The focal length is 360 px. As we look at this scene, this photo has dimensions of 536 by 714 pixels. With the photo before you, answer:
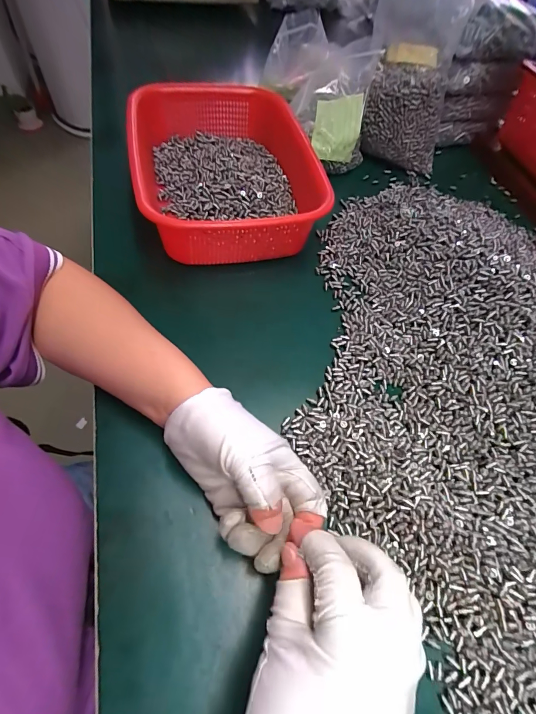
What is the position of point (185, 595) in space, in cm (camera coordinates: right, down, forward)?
(-5.7, 16.4, 25.0)

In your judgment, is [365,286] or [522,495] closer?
[522,495]

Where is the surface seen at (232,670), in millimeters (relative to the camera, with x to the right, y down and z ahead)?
(-23, 200, 232)

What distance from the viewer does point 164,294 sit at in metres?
0.406

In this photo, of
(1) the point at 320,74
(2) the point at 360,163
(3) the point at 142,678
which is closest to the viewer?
(3) the point at 142,678

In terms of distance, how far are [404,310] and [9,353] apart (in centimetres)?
36.5

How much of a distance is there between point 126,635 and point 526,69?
0.808 metres

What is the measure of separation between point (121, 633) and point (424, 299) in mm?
386

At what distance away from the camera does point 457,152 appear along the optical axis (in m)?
0.603

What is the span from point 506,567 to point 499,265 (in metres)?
0.279

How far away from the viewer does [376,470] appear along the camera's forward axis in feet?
0.943

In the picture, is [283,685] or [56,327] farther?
[56,327]

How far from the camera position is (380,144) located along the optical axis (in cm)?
52.5

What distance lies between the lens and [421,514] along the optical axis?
27.4cm

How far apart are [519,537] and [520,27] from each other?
2.145 ft

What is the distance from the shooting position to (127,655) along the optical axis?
228 millimetres

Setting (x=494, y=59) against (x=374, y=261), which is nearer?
(x=374, y=261)

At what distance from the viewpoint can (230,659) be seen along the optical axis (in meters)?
0.235

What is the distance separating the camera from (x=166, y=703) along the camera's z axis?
0.716 ft

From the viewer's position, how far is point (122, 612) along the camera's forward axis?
0.240 m

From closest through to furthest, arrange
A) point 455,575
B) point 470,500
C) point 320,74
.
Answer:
point 455,575
point 470,500
point 320,74

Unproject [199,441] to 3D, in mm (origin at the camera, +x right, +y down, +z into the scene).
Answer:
(-44, 55, 236)

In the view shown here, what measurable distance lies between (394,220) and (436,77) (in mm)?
199
